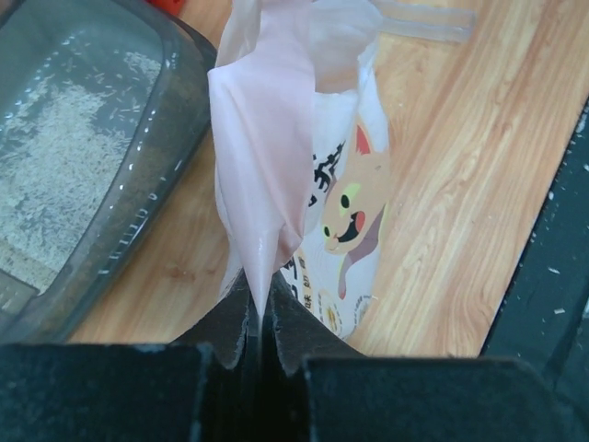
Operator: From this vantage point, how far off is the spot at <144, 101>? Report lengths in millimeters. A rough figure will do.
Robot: 429
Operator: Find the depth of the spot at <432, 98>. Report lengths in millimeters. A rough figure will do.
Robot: 422
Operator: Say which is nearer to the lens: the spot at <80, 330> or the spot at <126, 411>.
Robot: spot at <126, 411>
